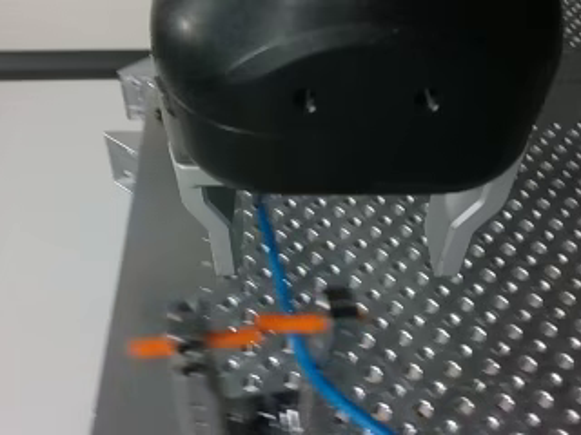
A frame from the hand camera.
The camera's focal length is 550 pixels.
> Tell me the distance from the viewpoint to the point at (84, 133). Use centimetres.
The camera is 49.2 centimetres from the point at (84, 133).
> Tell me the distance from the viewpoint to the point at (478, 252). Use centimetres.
The camera is 34.0 centimetres from the point at (478, 252).
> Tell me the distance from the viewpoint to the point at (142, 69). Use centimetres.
The camera is 51.5 centimetres from the point at (142, 69).
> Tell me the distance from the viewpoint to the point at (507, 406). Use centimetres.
The camera is 26.2 centimetres from the point at (507, 406).
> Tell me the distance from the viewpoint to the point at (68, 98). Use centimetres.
The camera is 53.0 centimetres from the point at (68, 98).
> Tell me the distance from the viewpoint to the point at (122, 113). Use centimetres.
The camera is 51.8 centimetres from the point at (122, 113).
